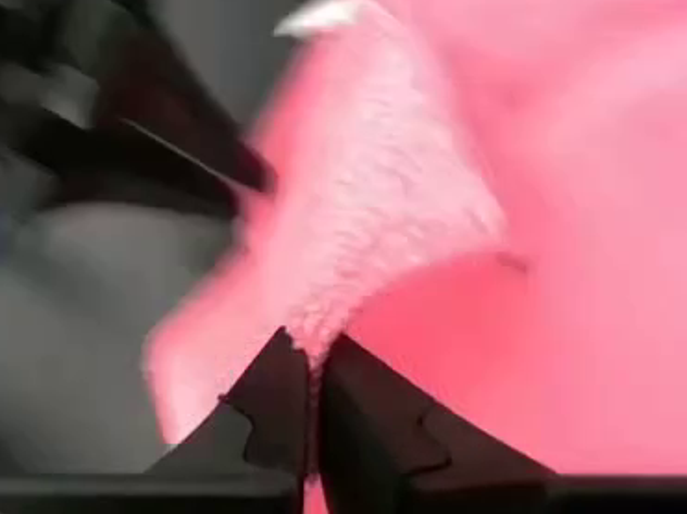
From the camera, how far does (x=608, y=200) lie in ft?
0.52

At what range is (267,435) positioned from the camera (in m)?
0.07

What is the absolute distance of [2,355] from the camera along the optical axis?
351 millimetres

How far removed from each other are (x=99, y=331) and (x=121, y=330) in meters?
0.02

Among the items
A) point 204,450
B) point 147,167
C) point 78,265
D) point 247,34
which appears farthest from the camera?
point 78,265

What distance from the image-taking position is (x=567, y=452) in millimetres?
154

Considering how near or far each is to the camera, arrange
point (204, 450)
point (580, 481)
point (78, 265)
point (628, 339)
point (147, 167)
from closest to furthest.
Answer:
point (580, 481), point (204, 450), point (628, 339), point (147, 167), point (78, 265)

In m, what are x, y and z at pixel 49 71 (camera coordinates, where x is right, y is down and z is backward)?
(-0.085, -0.054, -0.161)

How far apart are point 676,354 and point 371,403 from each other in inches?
3.88

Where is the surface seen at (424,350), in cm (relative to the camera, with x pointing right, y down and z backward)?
(2.2, 2.6, -17.3)

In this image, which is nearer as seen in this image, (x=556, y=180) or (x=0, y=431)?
(x=556, y=180)

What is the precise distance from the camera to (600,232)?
15.8cm

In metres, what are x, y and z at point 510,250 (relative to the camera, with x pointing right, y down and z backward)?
(0.043, -0.002, -0.167)

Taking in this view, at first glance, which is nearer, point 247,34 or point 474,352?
point 474,352

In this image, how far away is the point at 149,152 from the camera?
0.656 feet

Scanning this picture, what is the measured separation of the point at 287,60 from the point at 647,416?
167 mm

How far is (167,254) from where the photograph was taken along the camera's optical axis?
10.31 inches

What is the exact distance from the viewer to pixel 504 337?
165mm

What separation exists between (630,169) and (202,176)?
13.2 centimetres

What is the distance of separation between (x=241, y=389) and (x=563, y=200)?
0.11 meters

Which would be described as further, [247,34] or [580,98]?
[247,34]

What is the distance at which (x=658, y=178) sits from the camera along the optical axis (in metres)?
0.15

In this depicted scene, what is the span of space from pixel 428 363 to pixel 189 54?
0.19 metres
